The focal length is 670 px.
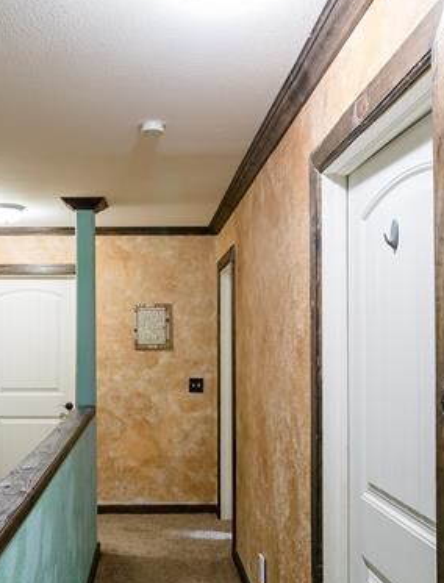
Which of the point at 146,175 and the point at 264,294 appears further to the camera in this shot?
the point at 146,175

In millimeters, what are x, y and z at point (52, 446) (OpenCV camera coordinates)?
(-659, 598, 2503)

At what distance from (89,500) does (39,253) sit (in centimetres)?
231

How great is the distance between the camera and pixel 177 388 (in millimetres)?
5293

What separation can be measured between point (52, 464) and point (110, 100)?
4.67 ft

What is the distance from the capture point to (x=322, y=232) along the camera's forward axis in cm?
211

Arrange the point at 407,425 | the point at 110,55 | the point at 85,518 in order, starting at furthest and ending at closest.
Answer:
the point at 85,518 > the point at 110,55 > the point at 407,425

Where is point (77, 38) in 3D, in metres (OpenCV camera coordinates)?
(-0.45, -0.76, 2.19)

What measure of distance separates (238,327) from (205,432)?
1565 mm

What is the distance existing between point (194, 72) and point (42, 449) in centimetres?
144

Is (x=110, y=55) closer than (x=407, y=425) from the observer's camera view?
No

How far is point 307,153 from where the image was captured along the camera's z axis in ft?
7.81

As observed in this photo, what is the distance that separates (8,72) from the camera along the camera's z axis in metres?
2.43

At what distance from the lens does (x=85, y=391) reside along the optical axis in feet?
13.8

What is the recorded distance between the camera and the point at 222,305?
5.01 metres

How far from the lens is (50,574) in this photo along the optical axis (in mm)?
2095

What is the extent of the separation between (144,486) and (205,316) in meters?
1.44

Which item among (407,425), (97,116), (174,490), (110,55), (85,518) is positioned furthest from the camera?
(174,490)

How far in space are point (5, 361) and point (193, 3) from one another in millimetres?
3849

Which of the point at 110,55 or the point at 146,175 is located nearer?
the point at 110,55

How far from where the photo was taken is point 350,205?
208 centimetres

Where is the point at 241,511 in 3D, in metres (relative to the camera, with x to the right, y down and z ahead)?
(0.12, 1.27, 3.76)

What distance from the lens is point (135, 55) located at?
7.65 ft
